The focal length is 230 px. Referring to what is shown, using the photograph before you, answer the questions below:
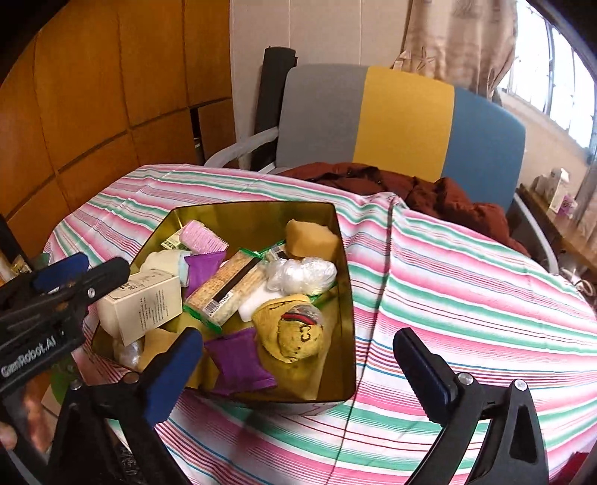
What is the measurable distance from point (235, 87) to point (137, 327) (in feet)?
5.07

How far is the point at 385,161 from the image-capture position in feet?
2.70

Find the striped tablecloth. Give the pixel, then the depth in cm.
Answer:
(466, 299), 27.6 cm

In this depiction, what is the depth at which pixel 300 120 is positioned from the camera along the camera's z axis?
0.90 metres

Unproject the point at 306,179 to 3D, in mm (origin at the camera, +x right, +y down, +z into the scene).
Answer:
(27, -244, 657)

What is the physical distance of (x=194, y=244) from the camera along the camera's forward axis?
27.9 centimetres

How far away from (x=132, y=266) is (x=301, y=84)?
1012 millimetres

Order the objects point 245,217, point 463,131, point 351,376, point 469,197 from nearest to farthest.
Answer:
point 351,376, point 245,217, point 463,131, point 469,197

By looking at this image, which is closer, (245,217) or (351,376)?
(351,376)

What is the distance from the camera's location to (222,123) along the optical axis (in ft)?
3.96

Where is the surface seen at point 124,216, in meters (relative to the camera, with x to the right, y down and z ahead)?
(-0.425, -0.110, 0.441)

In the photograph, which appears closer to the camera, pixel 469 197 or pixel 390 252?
pixel 390 252

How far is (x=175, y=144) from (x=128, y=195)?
0.61 metres

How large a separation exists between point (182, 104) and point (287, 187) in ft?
3.12

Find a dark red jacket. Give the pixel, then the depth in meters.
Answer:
[429,194], 0.651 meters

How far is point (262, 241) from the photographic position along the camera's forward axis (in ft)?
1.15

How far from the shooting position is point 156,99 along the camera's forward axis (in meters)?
0.72

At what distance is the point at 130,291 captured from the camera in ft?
0.58

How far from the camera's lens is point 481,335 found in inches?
9.13
